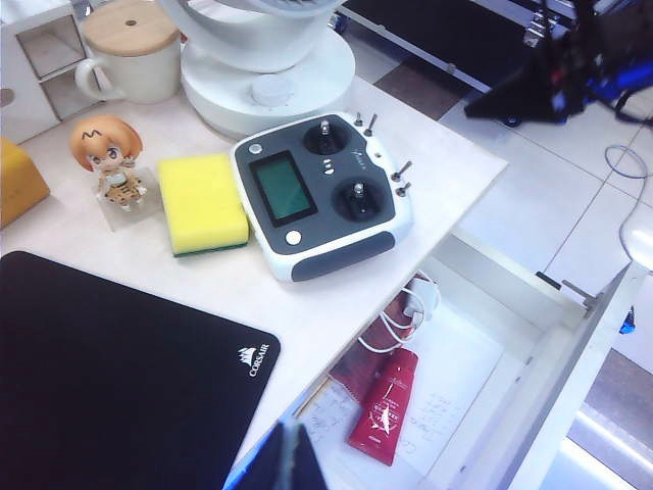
Q: How distant is the white-and-navy remote controller located at (324,195) from the gripper fingertips? Use a full sentence.
A: The separation between the fingertips and the white-and-navy remote controller located at (324,195) measures 35.1 centimetres.
Q: Identify the one nearer the gripper fingertips: the cleaning sponge located at (202,200) or the red tube located at (385,405). Use a full sentence.
A: Among the cleaning sponge located at (202,200) and the red tube located at (385,405), the end effector's fingertips are closer to the cleaning sponge.
Q: Fingertips: closer than 50 centimetres to the small orange-haired figurine located at (110,164)? Answer yes or no.
A: yes
